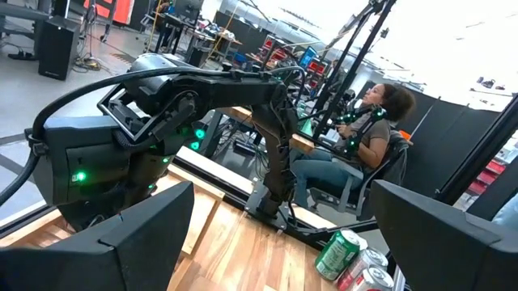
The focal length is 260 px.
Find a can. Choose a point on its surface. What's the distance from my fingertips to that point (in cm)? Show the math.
Where the fingertips would meet: at (284, 193), depth ≈ 11.0 cm
Can: at (337, 255), depth ≈ 62.4 cm
Ahead = object depth − fingertip depth = 62.4 − 11.0 = 51.4 cm
Right of the fingertips ≈ 17.3 cm
Down from the fingertips ≈ 23.8 cm
Total distance = √(ahead² + right² + down²) = √(51.4² + 17.3² + 23.8²) = 59.2 cm
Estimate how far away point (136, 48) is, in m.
5.40
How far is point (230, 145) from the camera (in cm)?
281.7
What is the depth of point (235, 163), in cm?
265.8
